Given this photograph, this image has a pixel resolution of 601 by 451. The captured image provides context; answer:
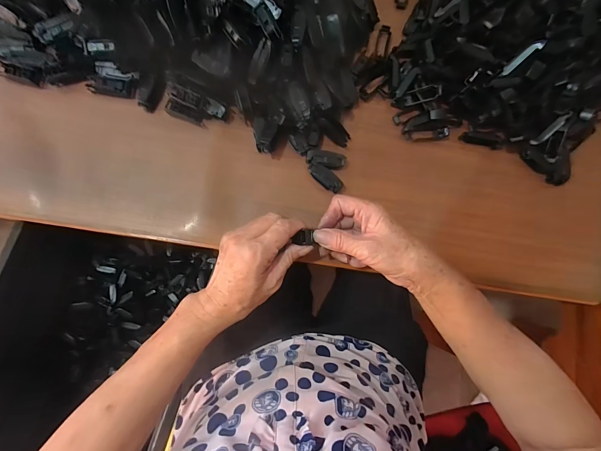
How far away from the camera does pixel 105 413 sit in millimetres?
264

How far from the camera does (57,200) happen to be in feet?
1.15

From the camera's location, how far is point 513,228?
453mm

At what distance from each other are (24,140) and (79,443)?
0.34m

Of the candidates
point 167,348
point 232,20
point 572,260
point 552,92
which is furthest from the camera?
point 572,260

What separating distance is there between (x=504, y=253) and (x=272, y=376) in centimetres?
38.7

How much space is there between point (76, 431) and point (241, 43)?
1.355 feet

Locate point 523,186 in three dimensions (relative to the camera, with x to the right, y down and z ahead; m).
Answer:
(0.315, -0.054, 0.429)

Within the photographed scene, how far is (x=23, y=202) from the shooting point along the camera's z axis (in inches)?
13.57

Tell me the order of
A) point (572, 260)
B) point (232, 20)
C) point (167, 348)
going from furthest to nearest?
point (572, 260), point (232, 20), point (167, 348)

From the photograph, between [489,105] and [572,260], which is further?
[572,260]

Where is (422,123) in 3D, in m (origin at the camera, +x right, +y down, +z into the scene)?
(0.158, -0.132, 0.393)

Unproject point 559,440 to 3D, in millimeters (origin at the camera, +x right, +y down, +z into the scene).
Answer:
(232, 192, 271)

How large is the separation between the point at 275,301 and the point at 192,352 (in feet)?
0.93

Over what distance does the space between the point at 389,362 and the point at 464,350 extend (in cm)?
17.0

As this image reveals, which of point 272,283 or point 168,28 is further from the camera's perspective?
point 168,28

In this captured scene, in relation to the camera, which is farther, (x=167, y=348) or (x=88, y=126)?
(x=88, y=126)

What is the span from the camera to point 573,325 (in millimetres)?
462

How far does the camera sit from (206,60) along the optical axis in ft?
1.13

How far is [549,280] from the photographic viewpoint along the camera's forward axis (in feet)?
1.47

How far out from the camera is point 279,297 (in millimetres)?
569

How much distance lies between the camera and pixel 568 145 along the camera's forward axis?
0.42m

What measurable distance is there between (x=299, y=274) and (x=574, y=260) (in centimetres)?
41.7
